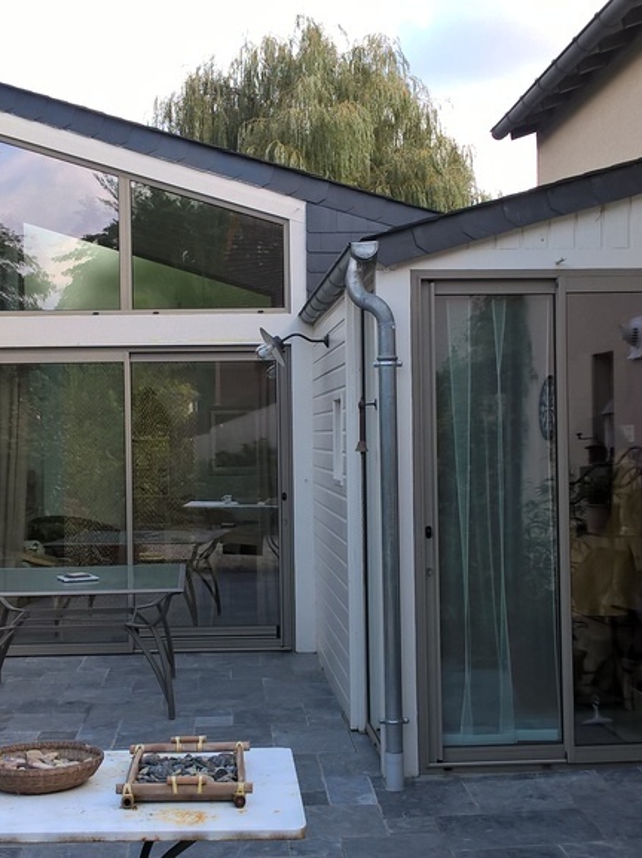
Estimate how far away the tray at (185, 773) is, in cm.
289.4
